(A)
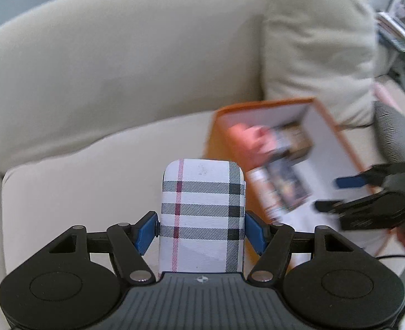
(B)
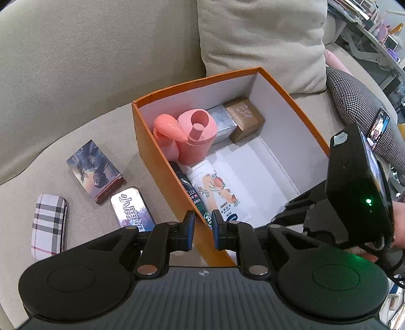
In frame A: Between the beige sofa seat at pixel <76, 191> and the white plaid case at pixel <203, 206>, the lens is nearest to the white plaid case.
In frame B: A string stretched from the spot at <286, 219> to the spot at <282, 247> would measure 0.18 m.
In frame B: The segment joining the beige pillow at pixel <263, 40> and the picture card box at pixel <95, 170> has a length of 0.38 m.
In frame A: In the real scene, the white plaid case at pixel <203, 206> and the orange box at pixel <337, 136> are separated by 0.32 m, point to point.
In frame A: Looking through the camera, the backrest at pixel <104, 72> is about 0.31 m away.
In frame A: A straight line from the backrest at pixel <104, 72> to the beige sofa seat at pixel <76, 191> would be 0.22 m long.
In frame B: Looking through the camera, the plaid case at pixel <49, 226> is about 0.19 m away.
